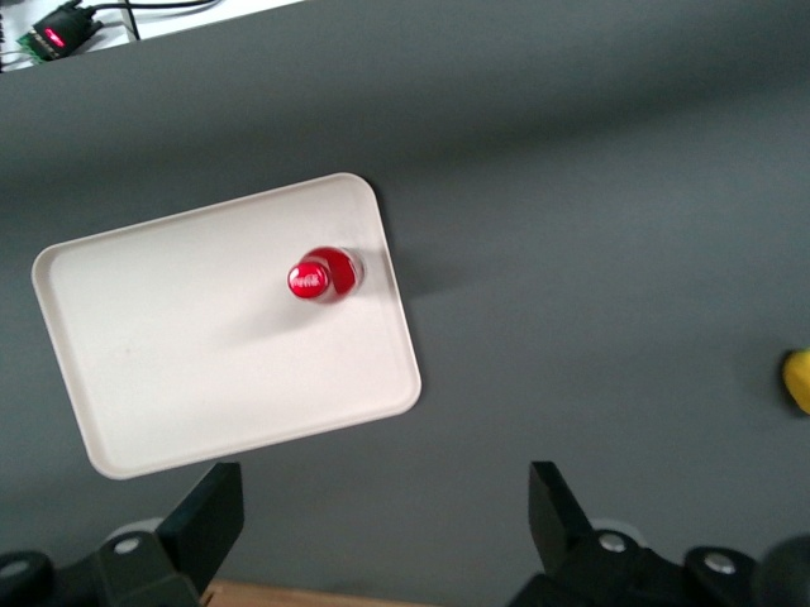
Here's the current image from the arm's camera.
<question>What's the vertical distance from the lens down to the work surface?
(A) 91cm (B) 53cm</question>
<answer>(B) 53cm</answer>
